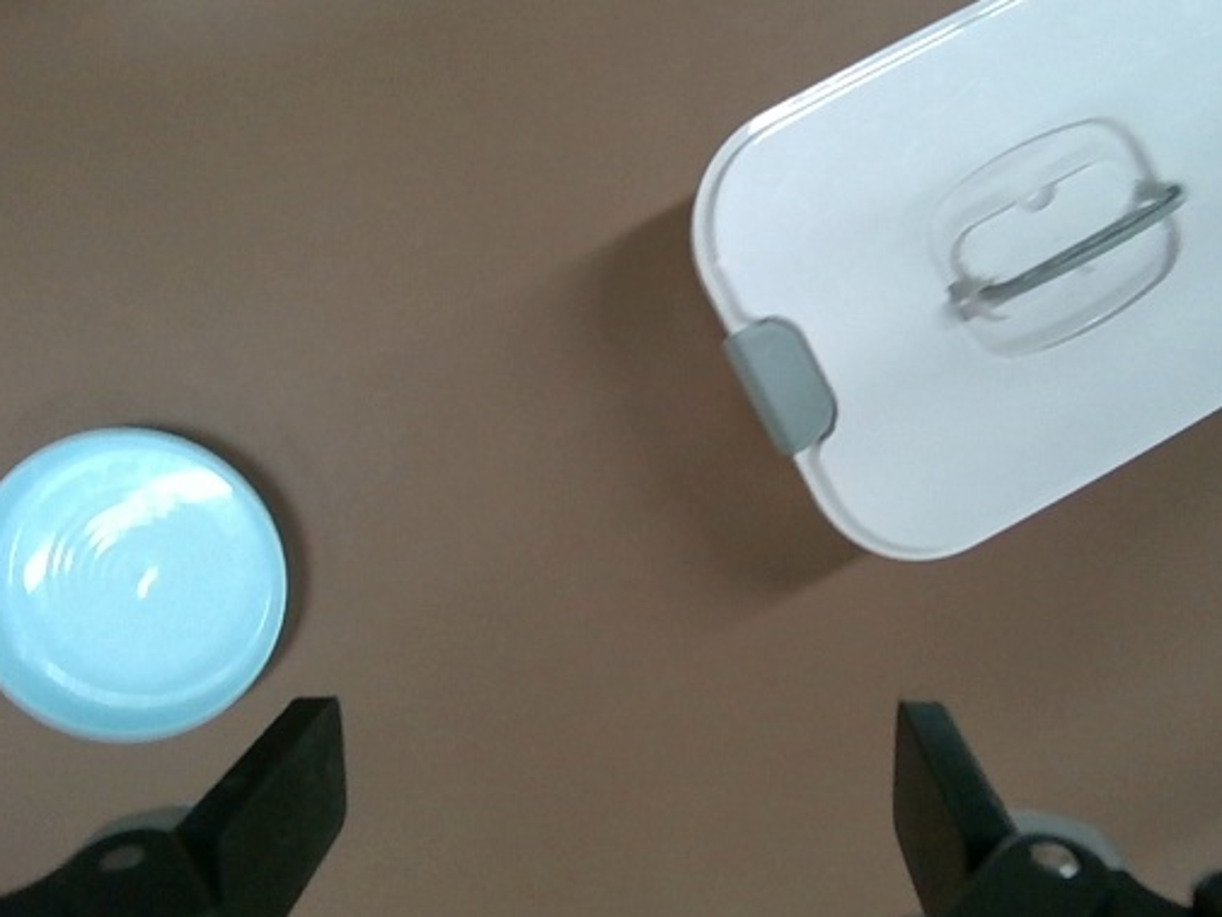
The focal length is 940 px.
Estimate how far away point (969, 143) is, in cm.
46.1
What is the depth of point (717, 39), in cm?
59.4
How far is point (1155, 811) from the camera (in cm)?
65.1
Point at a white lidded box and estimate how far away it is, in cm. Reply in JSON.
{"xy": [1034, 414], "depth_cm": 47.3}
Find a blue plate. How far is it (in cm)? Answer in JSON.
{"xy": [122, 581], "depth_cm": 56.4}
